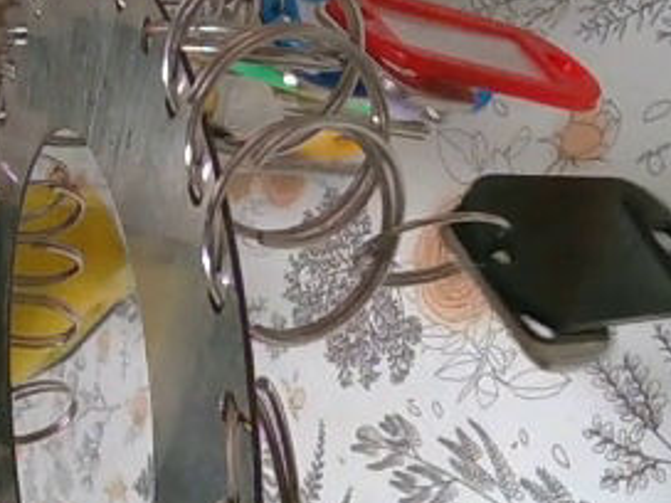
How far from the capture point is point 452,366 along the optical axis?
0.986ft

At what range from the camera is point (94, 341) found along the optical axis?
506mm

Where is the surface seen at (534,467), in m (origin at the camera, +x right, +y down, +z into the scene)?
(0.054, 0.059, 0.271)

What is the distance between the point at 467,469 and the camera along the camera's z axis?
0.289 m

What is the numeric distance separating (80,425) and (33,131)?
0.378m

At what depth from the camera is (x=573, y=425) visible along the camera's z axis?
0.263 meters

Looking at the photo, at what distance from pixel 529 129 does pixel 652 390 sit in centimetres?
8.5

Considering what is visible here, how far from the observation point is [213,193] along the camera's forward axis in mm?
92

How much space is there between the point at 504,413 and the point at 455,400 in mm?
20

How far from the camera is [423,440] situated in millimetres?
305

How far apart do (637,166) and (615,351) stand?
48 mm

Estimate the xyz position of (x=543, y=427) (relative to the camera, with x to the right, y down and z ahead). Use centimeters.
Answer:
(5.6, 4.8, 27.0)

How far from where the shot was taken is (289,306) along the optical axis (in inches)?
14.60

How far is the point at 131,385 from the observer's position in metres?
0.466

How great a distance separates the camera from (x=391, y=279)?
31.1cm

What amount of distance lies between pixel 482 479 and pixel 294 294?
0.115 metres

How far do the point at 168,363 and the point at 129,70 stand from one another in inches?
1.42

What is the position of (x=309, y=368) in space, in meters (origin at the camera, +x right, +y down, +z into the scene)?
(-0.010, 0.043, 0.357)
